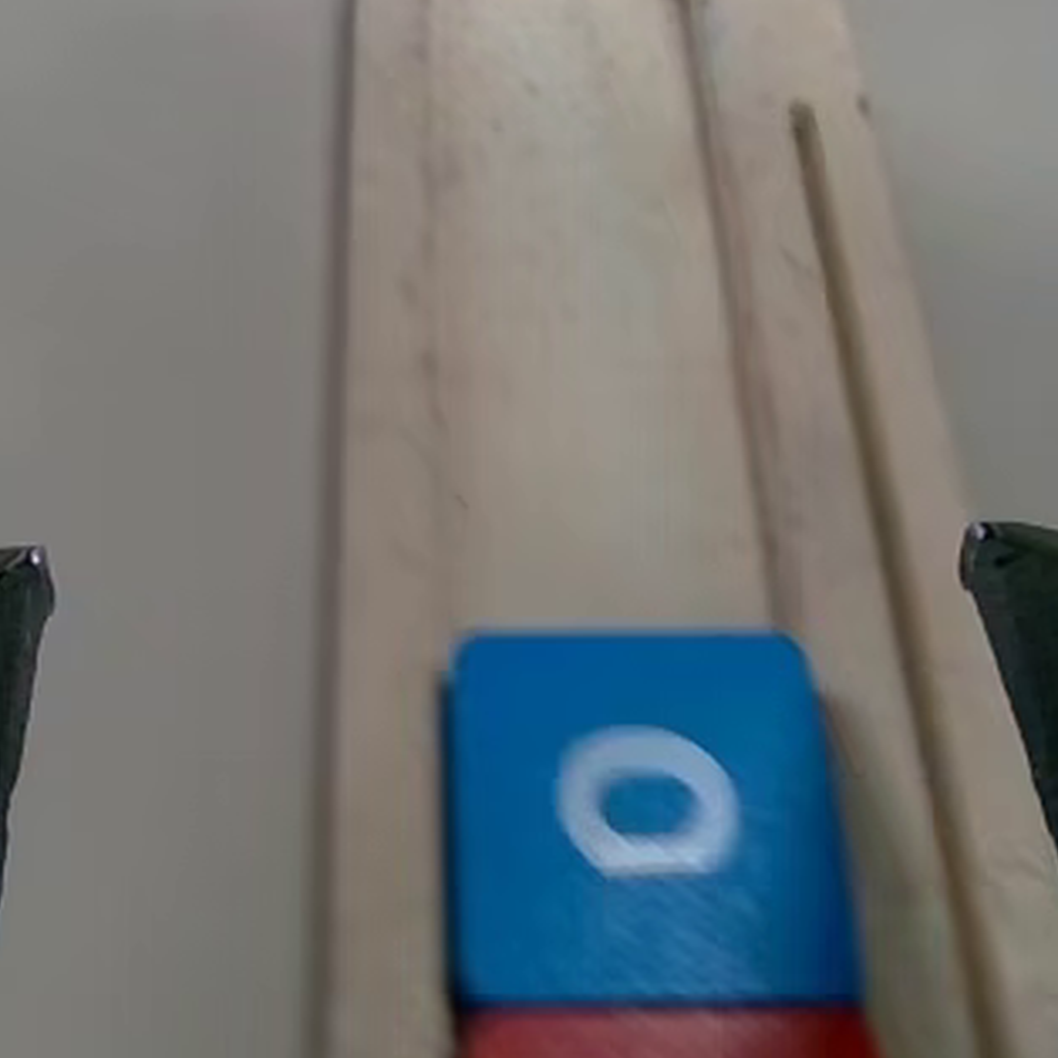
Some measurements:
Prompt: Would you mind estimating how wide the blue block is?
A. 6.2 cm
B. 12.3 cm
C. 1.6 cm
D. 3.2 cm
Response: D

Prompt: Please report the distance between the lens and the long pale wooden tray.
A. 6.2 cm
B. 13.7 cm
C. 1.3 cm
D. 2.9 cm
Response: B

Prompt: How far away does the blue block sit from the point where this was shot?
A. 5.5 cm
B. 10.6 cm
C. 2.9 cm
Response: B

